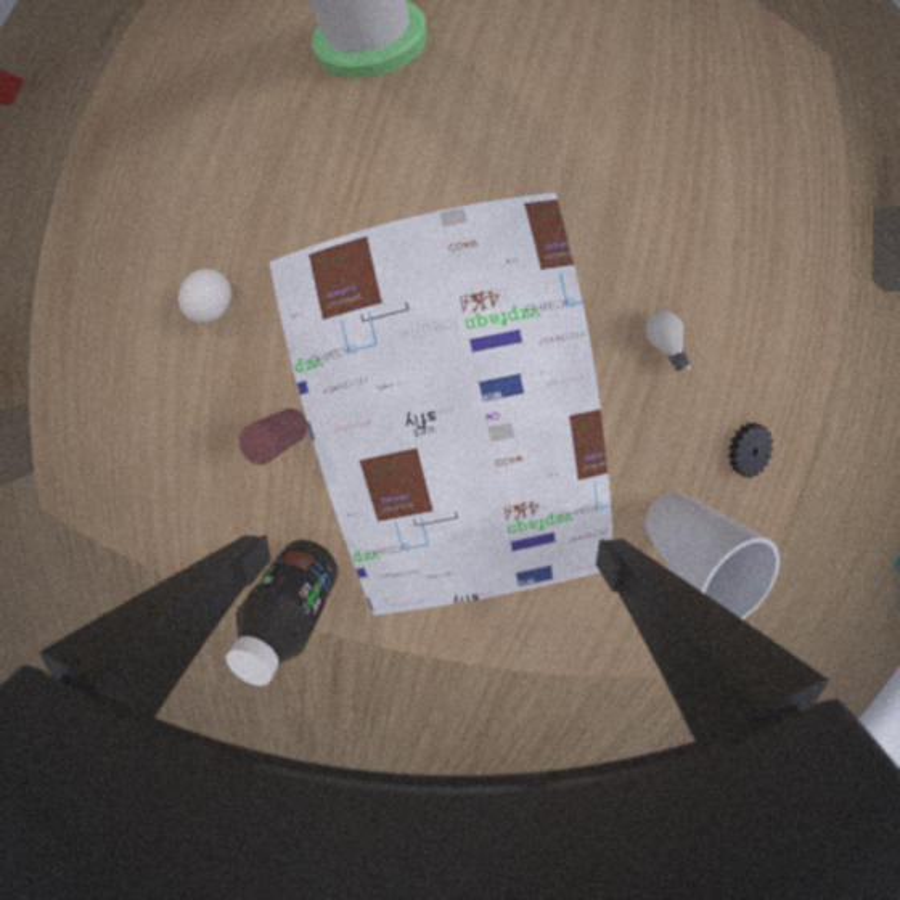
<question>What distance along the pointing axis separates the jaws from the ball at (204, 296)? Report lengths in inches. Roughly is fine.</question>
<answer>5</answer>
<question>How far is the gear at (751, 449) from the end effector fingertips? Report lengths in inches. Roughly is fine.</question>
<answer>12</answer>
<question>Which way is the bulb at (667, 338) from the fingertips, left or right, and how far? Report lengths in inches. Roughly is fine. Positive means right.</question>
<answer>6</answer>
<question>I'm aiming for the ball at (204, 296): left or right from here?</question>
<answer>left</answer>
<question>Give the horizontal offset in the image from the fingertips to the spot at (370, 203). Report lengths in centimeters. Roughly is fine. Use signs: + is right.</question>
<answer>-5</answer>
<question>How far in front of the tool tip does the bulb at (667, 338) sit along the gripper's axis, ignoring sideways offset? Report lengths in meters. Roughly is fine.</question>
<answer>0.14</answer>
